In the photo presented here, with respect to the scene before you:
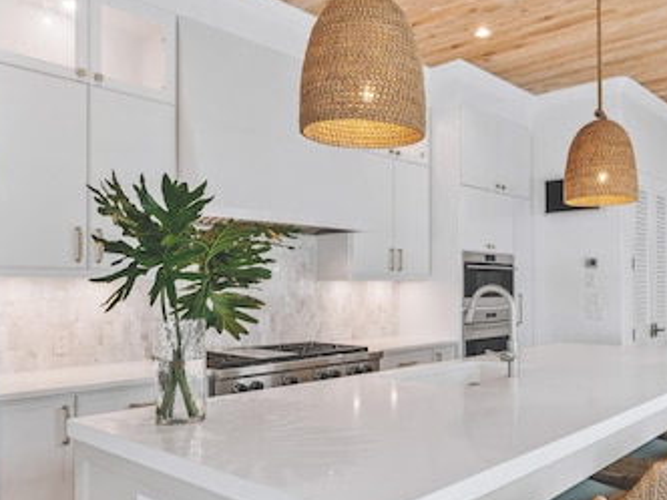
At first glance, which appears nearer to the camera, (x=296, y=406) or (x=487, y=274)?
(x=296, y=406)

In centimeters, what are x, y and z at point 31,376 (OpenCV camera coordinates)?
(-134, 59, 316)

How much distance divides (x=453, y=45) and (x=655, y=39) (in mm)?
1335

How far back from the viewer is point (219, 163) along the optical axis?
11.9 feet

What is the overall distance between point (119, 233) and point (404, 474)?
94.1 inches

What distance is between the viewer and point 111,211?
5.39 ft

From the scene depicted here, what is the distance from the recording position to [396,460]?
1.35 m

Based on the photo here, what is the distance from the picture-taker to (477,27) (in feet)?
13.4

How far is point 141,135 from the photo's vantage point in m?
3.42

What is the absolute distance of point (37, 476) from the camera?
280cm

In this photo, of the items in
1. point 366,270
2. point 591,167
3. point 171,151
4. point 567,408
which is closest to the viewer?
point 567,408

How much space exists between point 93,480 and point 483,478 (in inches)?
43.7

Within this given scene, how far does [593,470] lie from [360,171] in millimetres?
2968

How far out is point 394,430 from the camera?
1.64 m

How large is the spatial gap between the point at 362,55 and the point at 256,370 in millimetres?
2073

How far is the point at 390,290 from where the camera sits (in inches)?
200

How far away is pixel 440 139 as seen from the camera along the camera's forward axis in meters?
4.88

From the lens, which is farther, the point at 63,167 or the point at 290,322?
the point at 290,322

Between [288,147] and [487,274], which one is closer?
[288,147]

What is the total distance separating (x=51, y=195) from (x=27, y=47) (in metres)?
0.73

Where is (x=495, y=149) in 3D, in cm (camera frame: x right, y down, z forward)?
(130, -79, 509)

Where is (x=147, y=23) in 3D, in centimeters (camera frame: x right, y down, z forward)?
(-90, -113, 354)

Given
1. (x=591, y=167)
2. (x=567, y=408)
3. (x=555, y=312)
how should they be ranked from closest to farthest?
(x=567, y=408) < (x=591, y=167) < (x=555, y=312)
